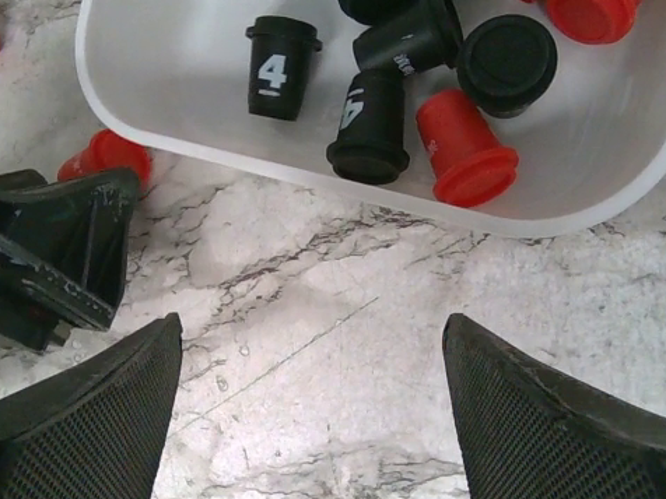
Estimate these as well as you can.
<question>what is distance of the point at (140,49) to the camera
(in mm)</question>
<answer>270mm</answer>
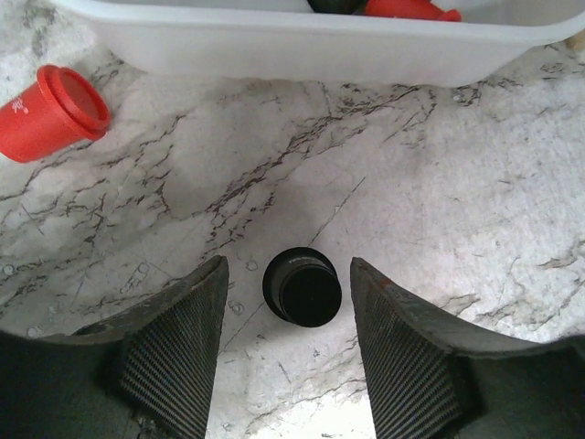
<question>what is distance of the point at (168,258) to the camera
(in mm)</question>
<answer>179mm</answer>
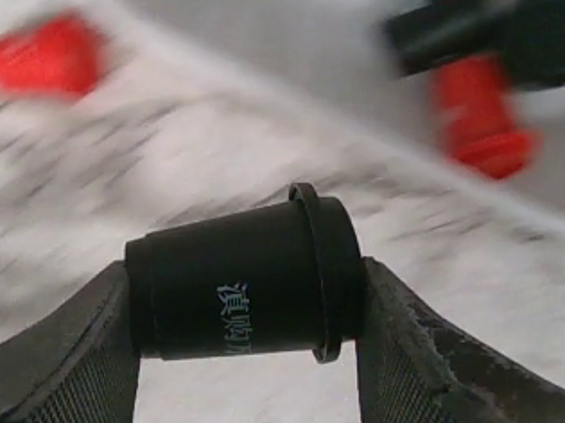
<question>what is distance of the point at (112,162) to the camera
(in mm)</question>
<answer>306mm</answer>
